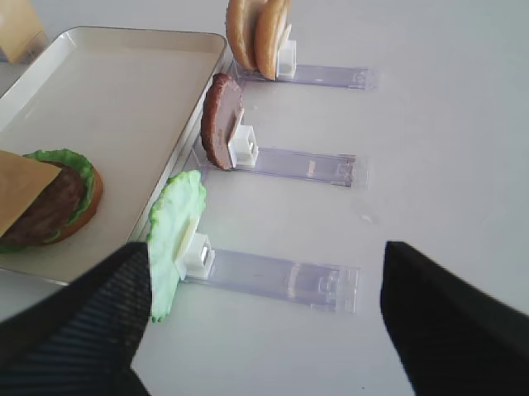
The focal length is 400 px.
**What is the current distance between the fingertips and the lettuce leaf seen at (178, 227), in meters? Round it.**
0.19

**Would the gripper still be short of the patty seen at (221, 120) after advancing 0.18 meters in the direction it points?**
Yes

